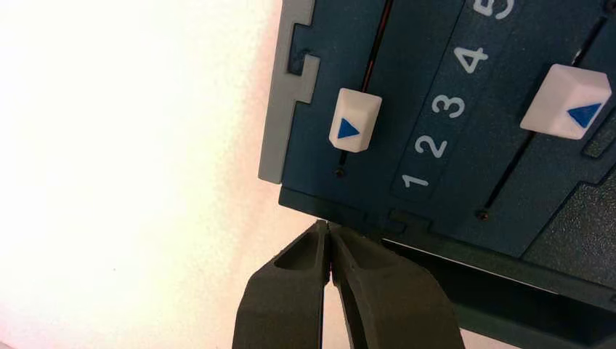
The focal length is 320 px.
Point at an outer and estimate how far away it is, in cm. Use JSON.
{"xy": [355, 119], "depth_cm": 9.5}
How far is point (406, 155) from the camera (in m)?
0.105
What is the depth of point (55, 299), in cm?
40.4
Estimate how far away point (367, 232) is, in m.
0.123
